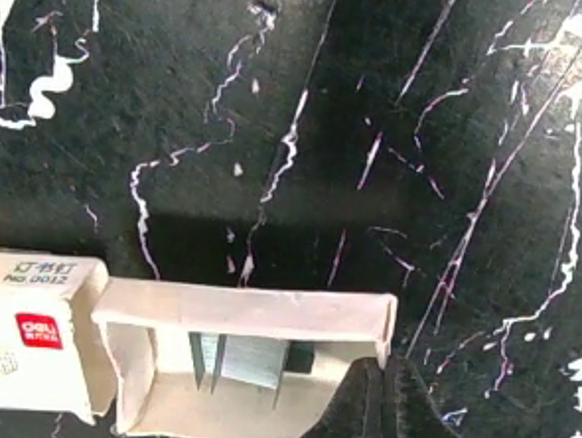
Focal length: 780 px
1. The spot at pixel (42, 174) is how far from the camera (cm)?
15.6
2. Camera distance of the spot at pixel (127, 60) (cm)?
14.0
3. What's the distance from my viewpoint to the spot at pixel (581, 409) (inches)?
6.6
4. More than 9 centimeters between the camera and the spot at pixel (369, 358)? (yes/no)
yes
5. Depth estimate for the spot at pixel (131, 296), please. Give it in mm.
144
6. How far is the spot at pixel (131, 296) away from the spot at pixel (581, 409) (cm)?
10.1
